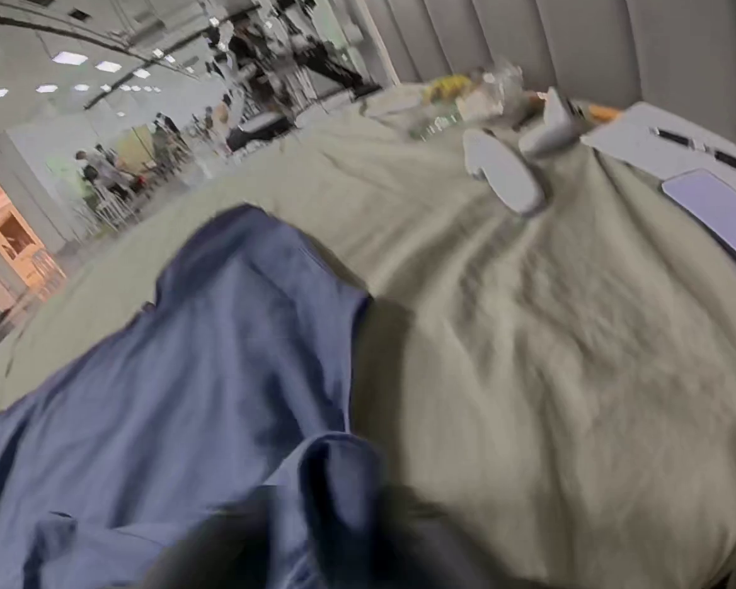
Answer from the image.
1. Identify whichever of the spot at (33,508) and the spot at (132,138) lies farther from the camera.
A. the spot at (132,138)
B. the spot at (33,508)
A
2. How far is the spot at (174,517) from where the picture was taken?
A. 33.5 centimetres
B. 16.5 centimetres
B
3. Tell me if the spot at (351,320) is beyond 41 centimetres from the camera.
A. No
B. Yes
A
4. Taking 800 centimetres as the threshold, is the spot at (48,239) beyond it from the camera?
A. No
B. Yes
A
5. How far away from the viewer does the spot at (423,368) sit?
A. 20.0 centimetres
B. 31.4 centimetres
A
